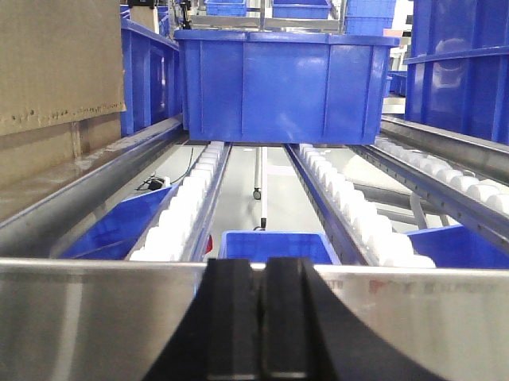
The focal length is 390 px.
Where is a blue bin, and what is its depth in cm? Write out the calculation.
Pixel: (286, 83)
Endpoints: (183, 84), (384, 91)
Size in the image = sqrt((384 - 183)**2 + (91 - 84)**2) = 201 px
True size ~ 33.9 cm
Distance = focal length * true size / size in the image = 390 * 33.9 / 201 = 65.8 cm
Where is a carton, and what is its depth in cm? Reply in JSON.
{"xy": [56, 71], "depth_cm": 36.1}
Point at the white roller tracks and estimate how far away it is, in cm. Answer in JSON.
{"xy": [187, 209], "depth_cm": 33.6}
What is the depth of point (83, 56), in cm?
40.9
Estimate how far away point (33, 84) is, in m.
0.33
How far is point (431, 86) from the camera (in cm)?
85.0
